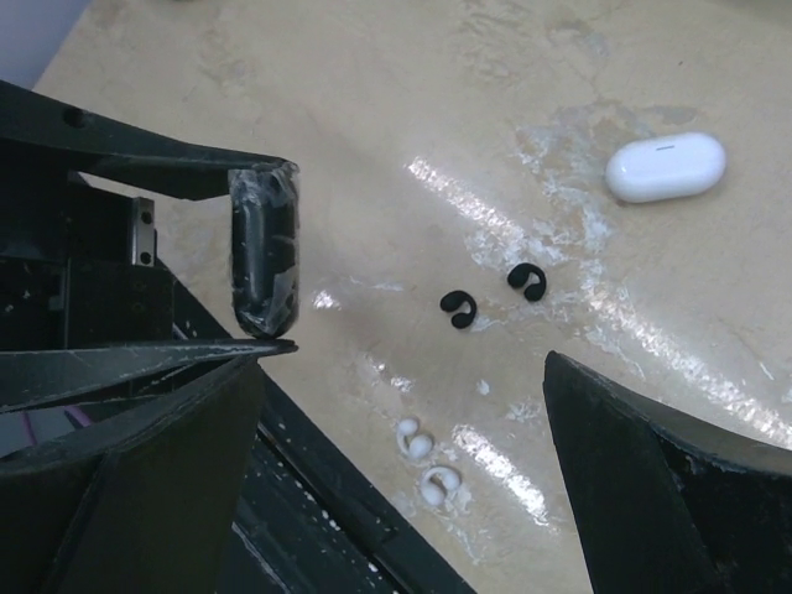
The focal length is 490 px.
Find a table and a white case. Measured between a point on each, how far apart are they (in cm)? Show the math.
Table: pixel (371, 74), depth: about 39.5 cm
White case: pixel (665, 167), depth: about 29.3 cm
Difference in the image plane: about 21.2 cm
Depth difference = 39.5 - 29.3 = 10.2 cm
Total distance = sqrt(difference in the image plane^2 + depth difference^2) = sqrt(21.2^2 + 10.2^2) = 23.5 cm
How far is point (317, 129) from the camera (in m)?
0.405
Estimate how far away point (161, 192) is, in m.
0.221
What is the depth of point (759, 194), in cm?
29.6
